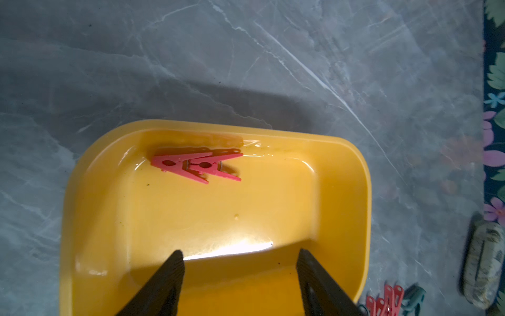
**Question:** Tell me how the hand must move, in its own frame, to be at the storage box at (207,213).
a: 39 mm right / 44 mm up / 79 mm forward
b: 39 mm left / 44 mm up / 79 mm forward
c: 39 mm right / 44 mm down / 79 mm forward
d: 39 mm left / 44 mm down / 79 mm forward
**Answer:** d

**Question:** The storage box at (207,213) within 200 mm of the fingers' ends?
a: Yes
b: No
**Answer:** a

